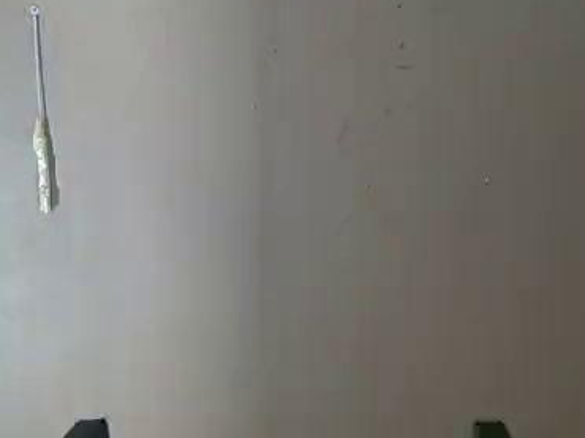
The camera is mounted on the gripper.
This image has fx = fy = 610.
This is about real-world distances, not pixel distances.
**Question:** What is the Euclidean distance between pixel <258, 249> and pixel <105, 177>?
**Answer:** approx. 0.166 m

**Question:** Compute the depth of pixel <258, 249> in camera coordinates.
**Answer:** approx. 0.610 m

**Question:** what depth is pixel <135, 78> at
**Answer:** approx. 0.592 m

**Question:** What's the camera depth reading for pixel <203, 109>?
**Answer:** approx. 0.591 m

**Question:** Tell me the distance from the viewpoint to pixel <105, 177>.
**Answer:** approx. 0.612 m

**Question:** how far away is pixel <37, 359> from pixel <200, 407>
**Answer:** approx. 0.176 m

